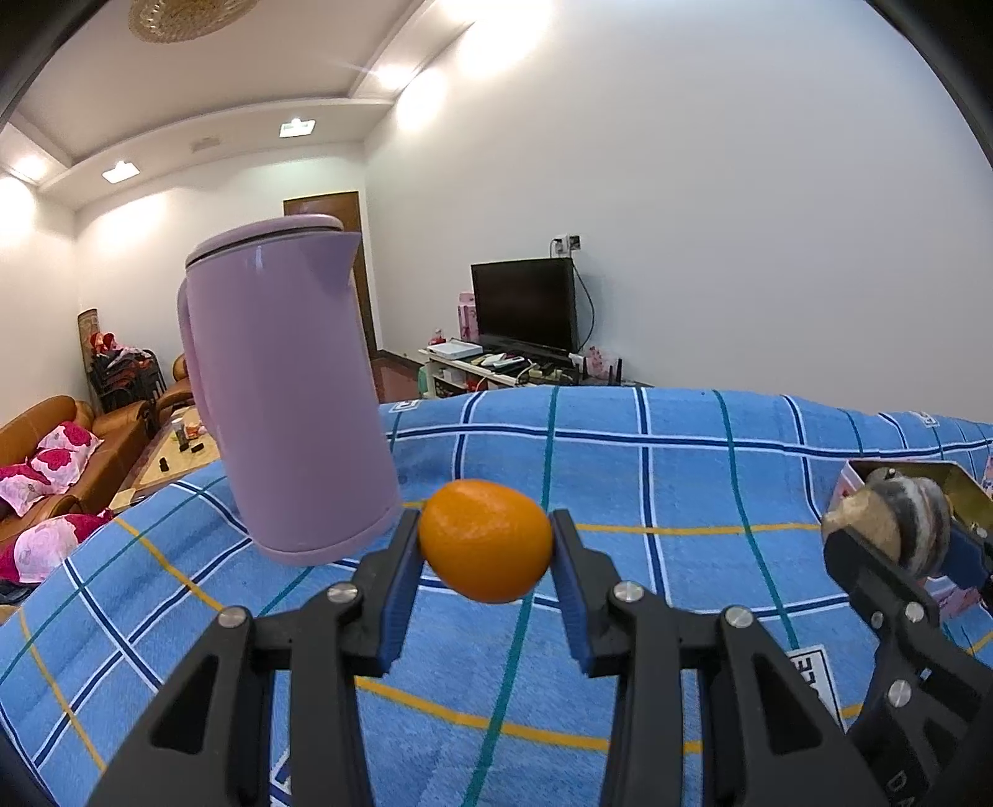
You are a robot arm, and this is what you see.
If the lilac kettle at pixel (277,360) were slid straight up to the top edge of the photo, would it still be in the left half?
yes
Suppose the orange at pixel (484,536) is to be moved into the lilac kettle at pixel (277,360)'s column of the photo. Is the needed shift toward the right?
no
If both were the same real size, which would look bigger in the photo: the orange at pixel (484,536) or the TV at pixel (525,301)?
the orange
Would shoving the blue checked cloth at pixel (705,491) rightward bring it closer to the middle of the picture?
no
